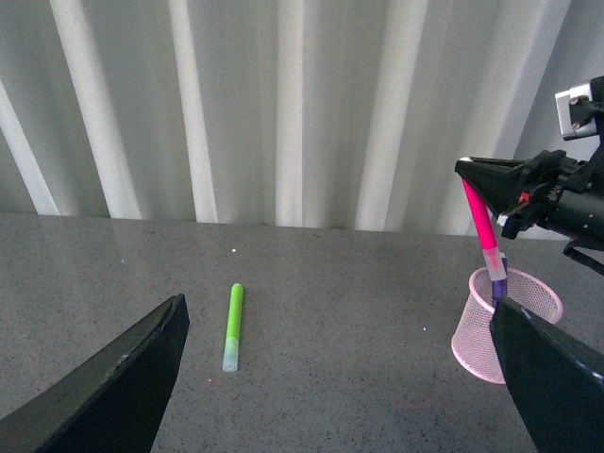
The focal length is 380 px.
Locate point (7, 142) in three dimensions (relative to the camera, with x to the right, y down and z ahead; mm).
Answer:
(-477, -146, 604)

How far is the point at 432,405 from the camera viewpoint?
0.384m

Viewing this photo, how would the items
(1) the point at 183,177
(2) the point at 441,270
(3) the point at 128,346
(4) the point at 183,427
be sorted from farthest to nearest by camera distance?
(1) the point at 183,177
(2) the point at 441,270
(4) the point at 183,427
(3) the point at 128,346

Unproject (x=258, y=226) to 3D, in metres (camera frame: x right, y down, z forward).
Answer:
(-0.079, -0.011, 0.682)

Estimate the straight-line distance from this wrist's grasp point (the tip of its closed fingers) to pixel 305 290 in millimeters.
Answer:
432

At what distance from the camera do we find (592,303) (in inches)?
20.97

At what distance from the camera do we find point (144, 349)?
7.7 cm

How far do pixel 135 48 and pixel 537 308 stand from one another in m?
0.628

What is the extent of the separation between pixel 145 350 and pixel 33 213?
772 mm

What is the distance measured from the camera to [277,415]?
36.7 centimetres

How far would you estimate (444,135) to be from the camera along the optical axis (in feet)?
2.041

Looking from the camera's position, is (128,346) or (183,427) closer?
(128,346)

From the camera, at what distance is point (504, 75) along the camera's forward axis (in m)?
0.540

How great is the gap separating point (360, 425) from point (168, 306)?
0.331 metres

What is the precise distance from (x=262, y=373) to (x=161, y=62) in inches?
18.51

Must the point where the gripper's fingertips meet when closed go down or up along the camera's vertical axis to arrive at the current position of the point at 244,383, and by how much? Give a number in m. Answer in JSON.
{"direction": "down", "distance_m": 0.138}

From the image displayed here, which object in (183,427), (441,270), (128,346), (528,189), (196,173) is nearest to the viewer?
(128,346)

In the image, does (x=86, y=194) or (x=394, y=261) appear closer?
(x=394, y=261)

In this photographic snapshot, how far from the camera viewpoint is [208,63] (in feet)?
1.719

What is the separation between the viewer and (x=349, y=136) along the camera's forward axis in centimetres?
62.1

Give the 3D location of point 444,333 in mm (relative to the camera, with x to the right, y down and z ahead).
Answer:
(179, 127, 470)

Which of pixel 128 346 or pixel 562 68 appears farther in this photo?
pixel 562 68

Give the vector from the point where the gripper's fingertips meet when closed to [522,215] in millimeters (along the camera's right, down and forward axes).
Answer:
(157, -34, 180)

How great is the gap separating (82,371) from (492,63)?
633 millimetres

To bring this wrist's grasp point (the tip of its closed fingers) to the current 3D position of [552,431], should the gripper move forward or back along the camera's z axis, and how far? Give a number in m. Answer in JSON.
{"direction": "back", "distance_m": 0.023}

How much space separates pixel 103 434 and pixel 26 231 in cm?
71.5

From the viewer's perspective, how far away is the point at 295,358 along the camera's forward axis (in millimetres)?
428
